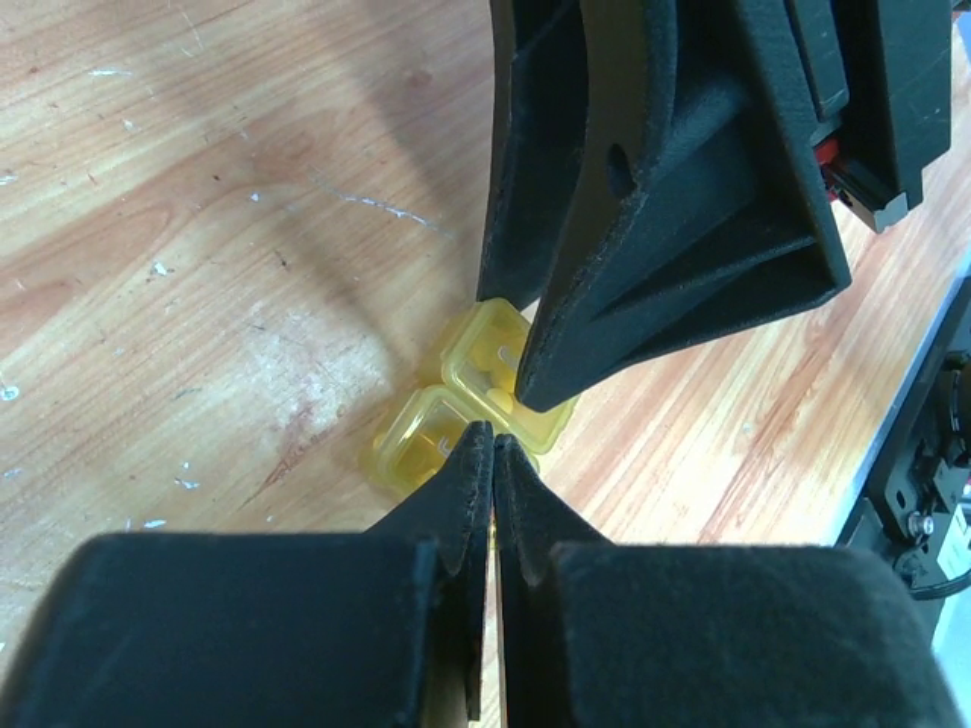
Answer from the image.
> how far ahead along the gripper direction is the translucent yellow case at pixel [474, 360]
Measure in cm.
approx. 2.0cm
